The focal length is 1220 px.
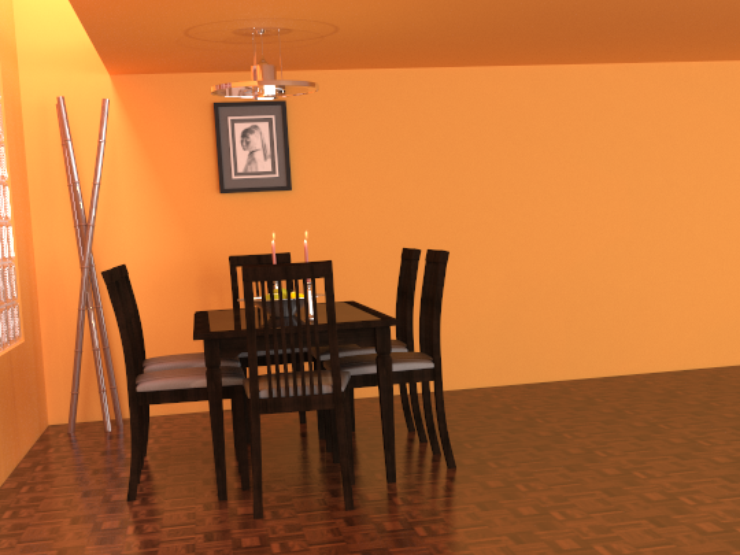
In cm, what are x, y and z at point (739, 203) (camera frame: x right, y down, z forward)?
(208, -42, 670)

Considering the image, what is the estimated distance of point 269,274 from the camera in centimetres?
382

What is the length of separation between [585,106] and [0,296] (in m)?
3.17

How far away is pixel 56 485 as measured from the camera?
4654 mm

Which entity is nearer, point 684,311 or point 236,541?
point 236,541

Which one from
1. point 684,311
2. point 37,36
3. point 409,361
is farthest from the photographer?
point 684,311

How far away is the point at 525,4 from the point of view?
4.66 m

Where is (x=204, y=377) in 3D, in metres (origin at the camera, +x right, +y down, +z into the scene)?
(-0.57, 0.35, 4.30)

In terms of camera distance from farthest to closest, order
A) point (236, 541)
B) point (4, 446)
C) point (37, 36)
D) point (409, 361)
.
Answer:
1. point (37, 36)
2. point (4, 446)
3. point (409, 361)
4. point (236, 541)

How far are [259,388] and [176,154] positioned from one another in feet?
8.60

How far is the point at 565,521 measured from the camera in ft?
11.6

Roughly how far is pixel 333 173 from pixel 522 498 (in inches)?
114

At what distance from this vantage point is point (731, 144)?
21.9 feet

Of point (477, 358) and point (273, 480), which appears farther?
point (477, 358)

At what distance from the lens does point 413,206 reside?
6450mm

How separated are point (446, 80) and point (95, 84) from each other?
1.77 meters

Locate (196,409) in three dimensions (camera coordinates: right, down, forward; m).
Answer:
(-0.88, 0.68, 6.33)

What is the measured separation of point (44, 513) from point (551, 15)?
271 cm

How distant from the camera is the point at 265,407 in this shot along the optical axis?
3.89 metres

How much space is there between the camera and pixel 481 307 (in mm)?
6517

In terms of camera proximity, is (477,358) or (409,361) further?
(477,358)

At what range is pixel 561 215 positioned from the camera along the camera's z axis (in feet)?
21.5

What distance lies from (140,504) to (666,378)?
3.22 metres
